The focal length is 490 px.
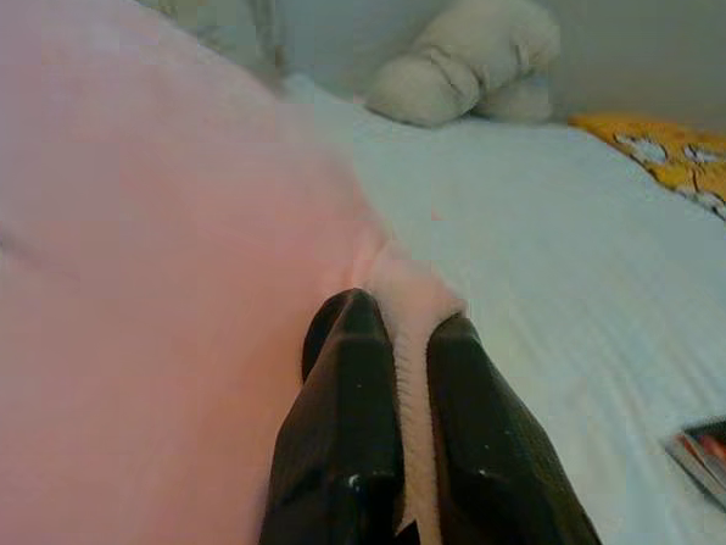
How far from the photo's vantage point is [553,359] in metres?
0.455

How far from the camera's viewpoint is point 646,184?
35.89 inches

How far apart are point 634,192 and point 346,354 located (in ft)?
3.080

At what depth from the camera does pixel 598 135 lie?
3.792 ft

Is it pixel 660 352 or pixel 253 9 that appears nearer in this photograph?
pixel 660 352

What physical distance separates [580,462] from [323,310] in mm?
329

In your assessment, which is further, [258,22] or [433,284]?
[258,22]

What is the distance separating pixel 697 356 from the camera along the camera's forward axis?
1.623 ft

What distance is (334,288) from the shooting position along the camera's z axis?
0.109m

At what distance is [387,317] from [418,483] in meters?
0.028

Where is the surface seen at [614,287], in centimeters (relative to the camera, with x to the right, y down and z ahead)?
(29.3, 1.7, 58.8)

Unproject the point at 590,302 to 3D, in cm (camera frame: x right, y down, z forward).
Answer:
(24.8, 3.4, 55.0)

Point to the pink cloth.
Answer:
(122, 293)

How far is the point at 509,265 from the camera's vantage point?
592 mm

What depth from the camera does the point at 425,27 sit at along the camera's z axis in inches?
43.28

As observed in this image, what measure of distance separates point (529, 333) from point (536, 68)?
81.9 centimetres

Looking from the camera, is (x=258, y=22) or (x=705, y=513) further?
(x=258, y=22)

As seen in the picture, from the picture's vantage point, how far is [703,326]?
54.4 cm
